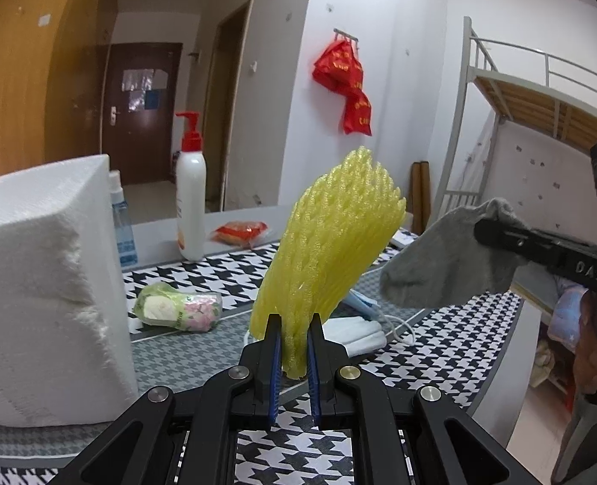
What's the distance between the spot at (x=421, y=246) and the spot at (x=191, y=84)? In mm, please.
3648 millimeters
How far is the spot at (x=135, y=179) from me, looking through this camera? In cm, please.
313.2 centimeters
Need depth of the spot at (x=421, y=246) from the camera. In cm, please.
20.9 centimeters
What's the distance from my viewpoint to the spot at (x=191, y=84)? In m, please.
2.800 meters
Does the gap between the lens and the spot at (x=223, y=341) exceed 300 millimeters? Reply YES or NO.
NO
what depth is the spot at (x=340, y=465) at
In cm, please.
13.5 centimeters
